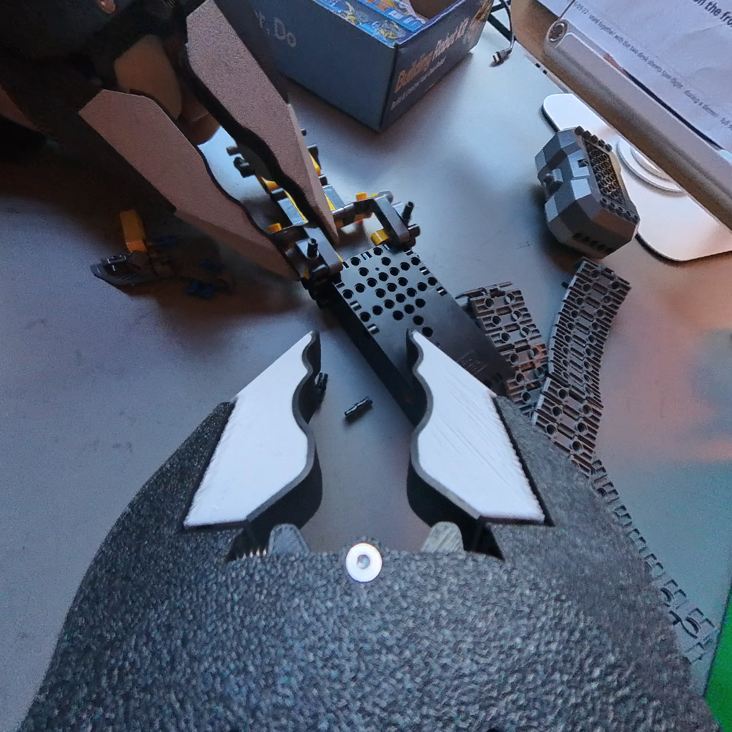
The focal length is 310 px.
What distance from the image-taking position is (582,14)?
221 mm

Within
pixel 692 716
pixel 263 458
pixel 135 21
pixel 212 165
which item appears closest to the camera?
pixel 692 716

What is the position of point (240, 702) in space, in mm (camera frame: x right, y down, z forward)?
(-15, 42, 38)

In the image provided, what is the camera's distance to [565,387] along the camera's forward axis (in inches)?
6.96

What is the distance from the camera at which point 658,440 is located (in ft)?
0.635

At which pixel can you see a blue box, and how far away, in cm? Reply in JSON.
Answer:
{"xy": [376, 51], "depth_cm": 21.5}

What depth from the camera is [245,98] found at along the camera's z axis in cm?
13.3

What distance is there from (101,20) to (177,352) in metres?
0.126

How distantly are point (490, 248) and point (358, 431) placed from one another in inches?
6.83

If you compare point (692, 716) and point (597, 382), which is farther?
point (597, 382)

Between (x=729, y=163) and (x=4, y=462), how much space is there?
1.357 ft

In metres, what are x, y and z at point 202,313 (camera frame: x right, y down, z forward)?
(-0.091, -0.029, 0.171)

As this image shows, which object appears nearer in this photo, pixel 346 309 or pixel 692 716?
pixel 692 716

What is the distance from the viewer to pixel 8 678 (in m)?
0.106

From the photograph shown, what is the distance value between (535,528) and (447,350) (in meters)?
0.109

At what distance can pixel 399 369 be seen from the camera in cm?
15.4

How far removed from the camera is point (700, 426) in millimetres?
204

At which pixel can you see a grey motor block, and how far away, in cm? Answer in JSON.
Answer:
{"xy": [582, 194], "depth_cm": 21.0}

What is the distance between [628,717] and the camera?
0.123 feet
